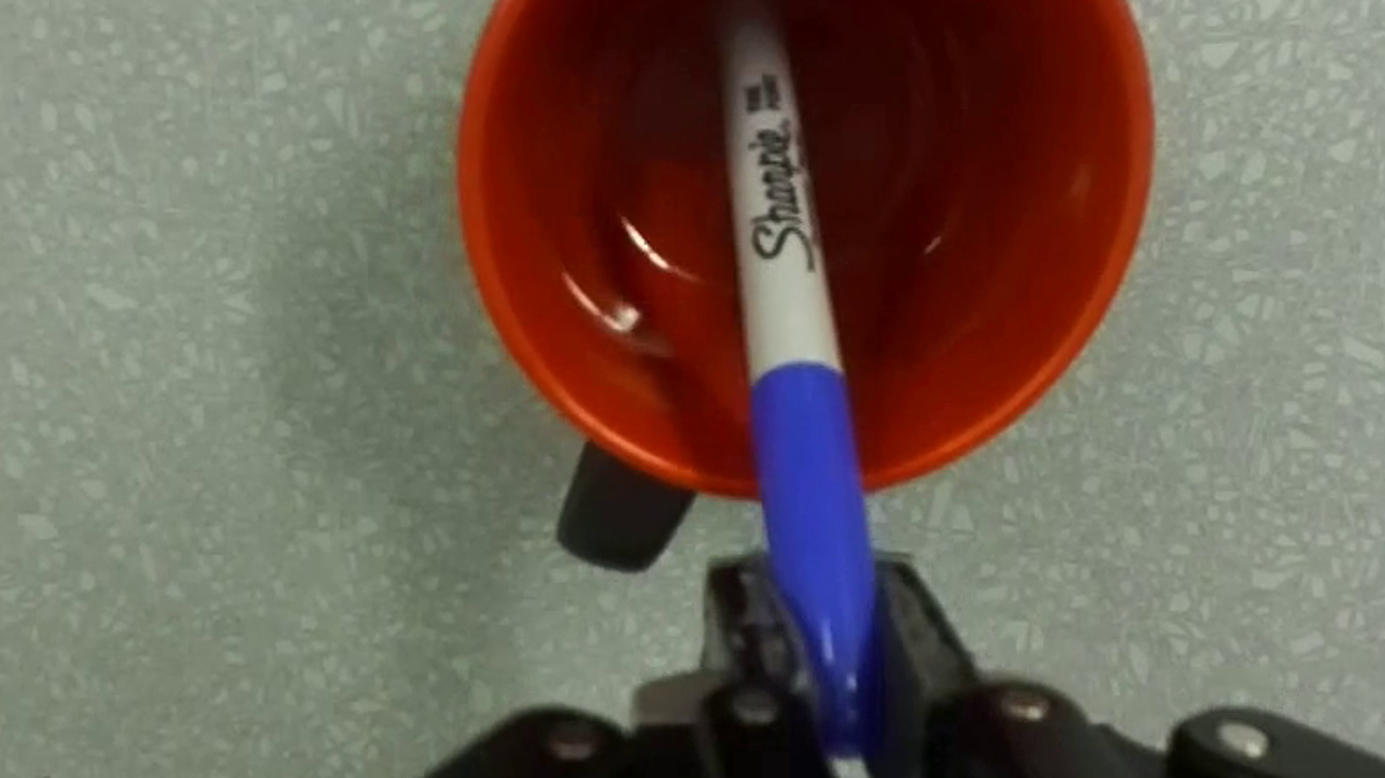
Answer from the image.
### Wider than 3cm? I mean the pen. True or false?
false

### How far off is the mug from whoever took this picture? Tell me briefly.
The camera depth at the mug is 19.8cm.

